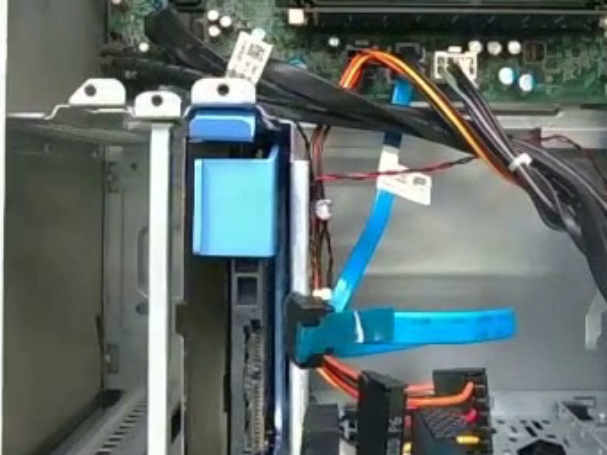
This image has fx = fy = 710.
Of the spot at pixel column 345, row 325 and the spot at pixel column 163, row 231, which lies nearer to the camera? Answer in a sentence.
Of the two, the spot at pixel column 345, row 325 and the spot at pixel column 163, row 231, the one nearest the camera is the spot at pixel column 345, row 325.
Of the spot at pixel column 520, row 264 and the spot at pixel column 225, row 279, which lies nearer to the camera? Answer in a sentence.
Of the two, the spot at pixel column 520, row 264 and the spot at pixel column 225, row 279, the one nearest the camera is the spot at pixel column 225, row 279.
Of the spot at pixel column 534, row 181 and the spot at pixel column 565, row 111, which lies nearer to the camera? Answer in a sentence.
Of the two, the spot at pixel column 534, row 181 and the spot at pixel column 565, row 111, the one nearest the camera is the spot at pixel column 534, row 181.
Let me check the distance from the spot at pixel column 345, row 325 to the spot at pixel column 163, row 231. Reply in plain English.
Straight-line distance, the spot at pixel column 345, row 325 to the spot at pixel column 163, row 231: 2.5 inches.
